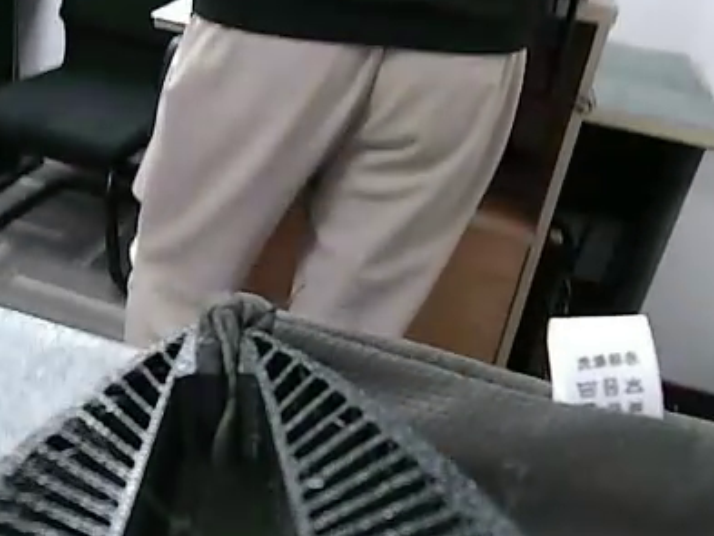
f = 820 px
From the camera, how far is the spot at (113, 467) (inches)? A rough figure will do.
Roughly 4 inches from the viewpoint.
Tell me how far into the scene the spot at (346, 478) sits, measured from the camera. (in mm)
Close to 97 millimetres.
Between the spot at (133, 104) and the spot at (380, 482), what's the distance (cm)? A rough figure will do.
roughly 176 centimetres
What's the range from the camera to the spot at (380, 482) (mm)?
96 millimetres from the camera.
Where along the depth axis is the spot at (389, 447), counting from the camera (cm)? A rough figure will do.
10 centimetres.
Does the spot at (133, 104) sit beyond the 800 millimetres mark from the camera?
yes
